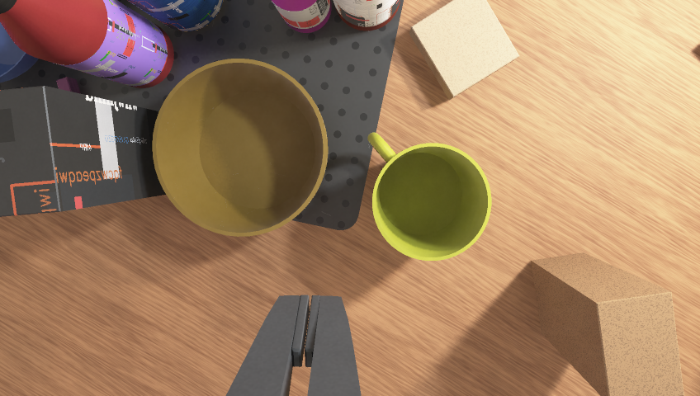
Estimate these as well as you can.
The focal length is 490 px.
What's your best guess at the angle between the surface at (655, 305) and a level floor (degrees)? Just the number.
0
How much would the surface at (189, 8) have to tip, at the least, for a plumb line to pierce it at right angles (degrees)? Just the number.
90
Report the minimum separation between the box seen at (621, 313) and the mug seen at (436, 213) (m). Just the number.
0.079
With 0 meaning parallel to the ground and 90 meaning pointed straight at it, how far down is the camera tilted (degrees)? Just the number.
85
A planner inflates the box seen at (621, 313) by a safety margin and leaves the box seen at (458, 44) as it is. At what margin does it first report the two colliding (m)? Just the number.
0.174
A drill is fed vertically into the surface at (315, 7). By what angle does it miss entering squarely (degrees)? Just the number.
90
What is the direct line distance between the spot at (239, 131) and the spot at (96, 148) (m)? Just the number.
0.140
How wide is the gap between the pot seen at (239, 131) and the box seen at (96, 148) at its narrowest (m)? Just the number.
0.018
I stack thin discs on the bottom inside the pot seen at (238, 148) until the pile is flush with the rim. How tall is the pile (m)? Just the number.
0.063
